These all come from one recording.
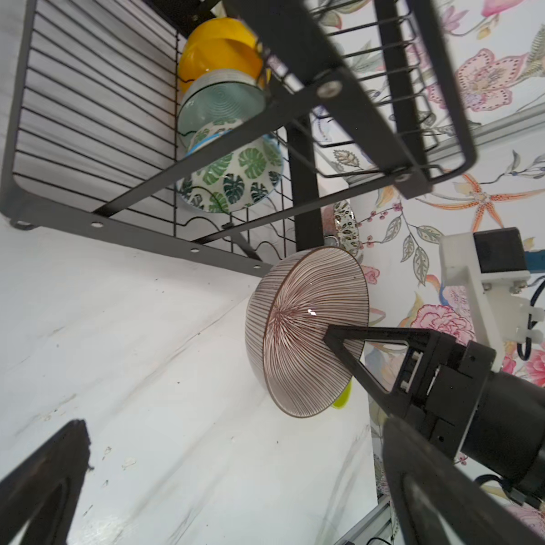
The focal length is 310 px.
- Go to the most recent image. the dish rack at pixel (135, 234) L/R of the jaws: Left
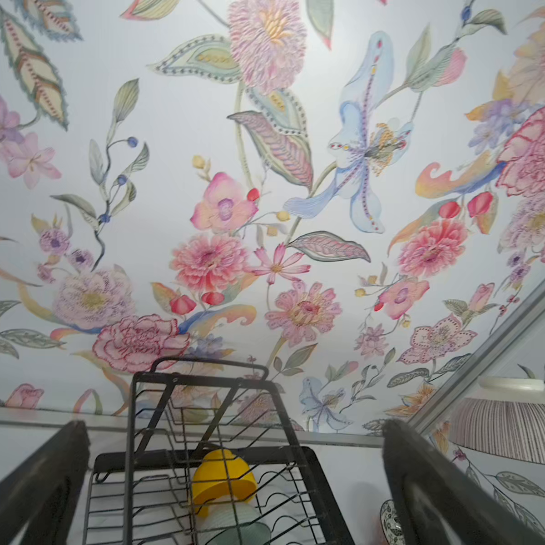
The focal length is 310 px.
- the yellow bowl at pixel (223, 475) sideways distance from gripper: 0.6 inches left
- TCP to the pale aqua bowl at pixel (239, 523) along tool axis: 6.3 inches
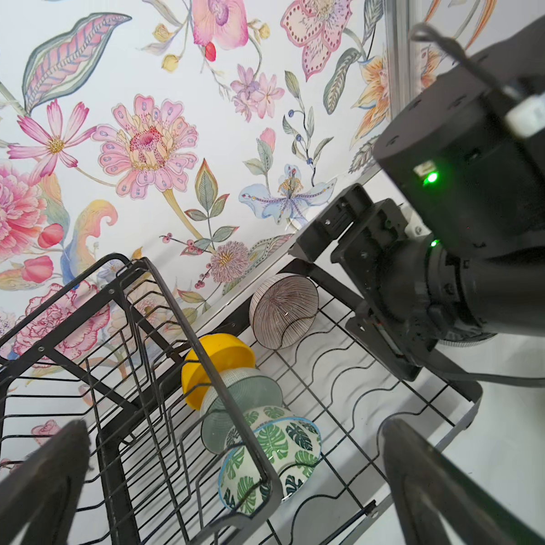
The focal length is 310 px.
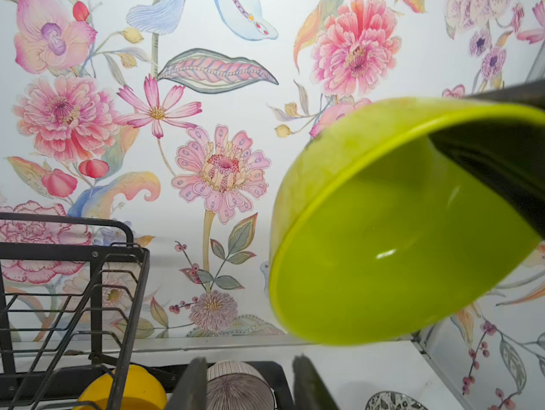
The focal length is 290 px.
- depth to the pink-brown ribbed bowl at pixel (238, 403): 15.7 inches
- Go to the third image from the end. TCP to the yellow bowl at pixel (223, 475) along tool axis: 8.6 inches
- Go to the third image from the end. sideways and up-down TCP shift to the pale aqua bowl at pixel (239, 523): 0.3 inches right, then 15.2 inches down
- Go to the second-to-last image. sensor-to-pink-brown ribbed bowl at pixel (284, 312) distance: 19.4 inches
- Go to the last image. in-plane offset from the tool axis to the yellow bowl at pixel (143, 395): 4.5 inches left, then 8.7 inches down
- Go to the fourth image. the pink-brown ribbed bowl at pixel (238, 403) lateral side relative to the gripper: Left
